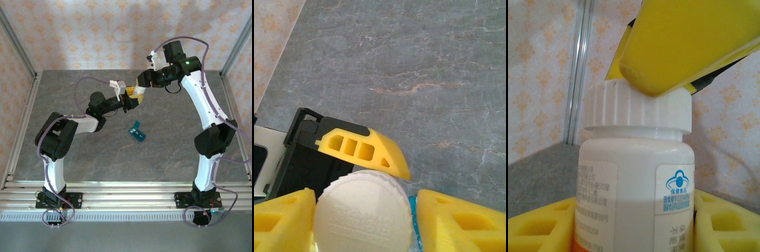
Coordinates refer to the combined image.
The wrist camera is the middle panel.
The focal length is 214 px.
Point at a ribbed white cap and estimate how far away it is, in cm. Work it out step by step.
Pixel: (362, 214)
Edges: (315, 210), (410, 210)
Apparent size = 410 - 315 = 95 px
Real size ~ 3.8 cm
Distance from the camera = focal length * real size / apparent size = 214 * 3.8 / 95 = 8.6 cm
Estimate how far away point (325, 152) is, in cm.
14.6
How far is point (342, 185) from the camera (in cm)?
8.8
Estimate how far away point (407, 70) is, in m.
0.407
